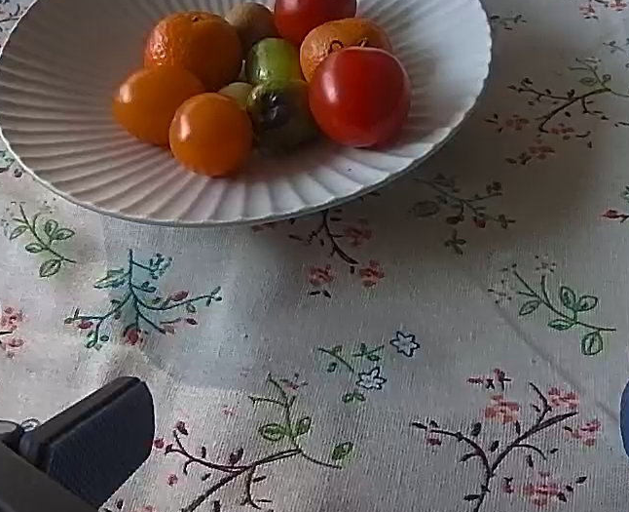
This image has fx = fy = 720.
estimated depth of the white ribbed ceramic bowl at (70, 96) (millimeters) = 286
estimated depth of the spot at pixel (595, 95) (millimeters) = 299
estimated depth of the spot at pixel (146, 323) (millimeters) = 247
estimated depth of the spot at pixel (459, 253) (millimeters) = 252
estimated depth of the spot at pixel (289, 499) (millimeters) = 201
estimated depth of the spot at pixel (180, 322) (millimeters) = 247
